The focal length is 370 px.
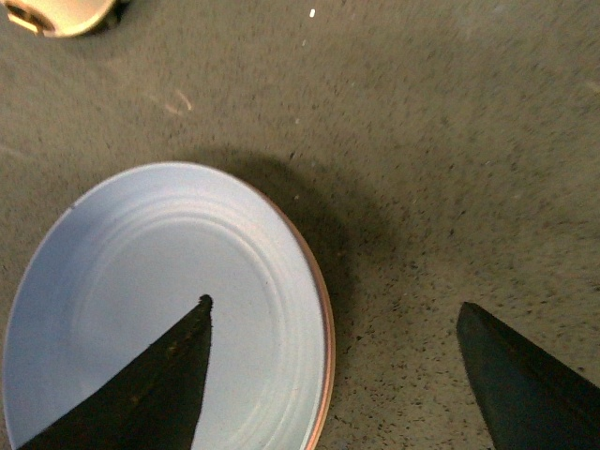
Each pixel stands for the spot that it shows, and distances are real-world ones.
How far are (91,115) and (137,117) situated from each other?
1.94 inches

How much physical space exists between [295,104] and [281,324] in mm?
152

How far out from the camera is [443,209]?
0.732ft

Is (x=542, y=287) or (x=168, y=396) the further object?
(x=542, y=287)

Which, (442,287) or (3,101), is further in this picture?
(3,101)

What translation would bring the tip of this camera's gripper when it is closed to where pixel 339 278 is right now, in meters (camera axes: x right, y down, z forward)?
(0.017, 0.008, 0.131)

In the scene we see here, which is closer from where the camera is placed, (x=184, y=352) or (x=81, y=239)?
(x=184, y=352)

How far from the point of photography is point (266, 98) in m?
0.273

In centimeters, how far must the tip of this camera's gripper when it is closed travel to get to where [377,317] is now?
12.9

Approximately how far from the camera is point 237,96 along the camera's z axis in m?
0.280

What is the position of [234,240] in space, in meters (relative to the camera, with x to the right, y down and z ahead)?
(-0.042, 0.007, 0.242)

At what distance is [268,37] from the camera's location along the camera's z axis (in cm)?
28.3

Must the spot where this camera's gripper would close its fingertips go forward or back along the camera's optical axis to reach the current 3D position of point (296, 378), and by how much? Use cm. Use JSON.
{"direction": "forward", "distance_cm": 10.7}

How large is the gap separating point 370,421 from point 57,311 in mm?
217

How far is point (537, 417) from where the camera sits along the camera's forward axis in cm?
7.1

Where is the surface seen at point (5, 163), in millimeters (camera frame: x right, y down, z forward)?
(-269, -60, 337)

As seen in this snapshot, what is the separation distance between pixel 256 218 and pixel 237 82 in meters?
0.123

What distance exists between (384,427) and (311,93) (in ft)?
0.715

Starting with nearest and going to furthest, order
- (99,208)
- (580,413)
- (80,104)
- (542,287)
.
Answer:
(580,413), (542,287), (99,208), (80,104)

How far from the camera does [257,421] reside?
21.4cm

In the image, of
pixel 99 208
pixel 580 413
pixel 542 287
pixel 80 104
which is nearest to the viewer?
pixel 580 413

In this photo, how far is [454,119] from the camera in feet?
0.764

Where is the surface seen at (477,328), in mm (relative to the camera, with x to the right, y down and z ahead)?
(43, 24, 90)

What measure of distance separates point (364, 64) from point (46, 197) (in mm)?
279

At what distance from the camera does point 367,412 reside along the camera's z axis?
8.31 inches

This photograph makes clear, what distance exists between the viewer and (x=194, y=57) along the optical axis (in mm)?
298

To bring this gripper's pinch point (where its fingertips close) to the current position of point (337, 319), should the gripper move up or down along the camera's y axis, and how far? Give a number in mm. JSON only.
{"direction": "down", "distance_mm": 32}
